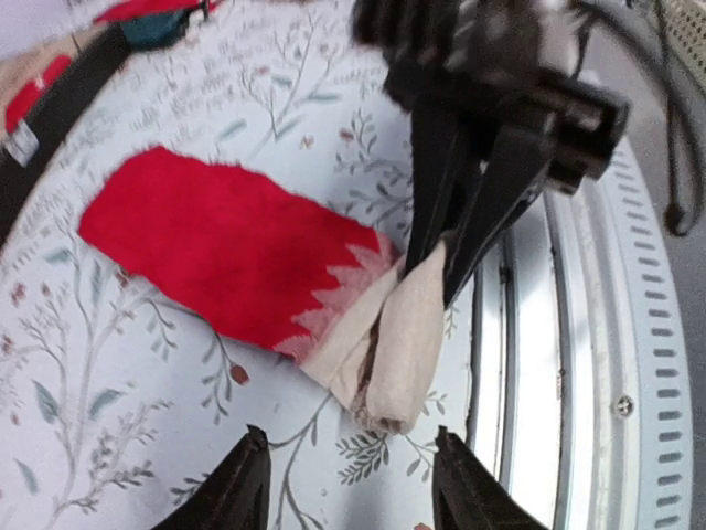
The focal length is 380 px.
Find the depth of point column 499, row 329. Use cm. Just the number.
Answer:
16.3
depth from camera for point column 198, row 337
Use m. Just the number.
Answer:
0.166
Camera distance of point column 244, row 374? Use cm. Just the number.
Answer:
15.7
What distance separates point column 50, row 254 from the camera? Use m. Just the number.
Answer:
0.194
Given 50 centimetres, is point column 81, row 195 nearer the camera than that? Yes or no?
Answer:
yes
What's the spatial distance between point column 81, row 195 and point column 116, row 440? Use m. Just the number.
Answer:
0.170
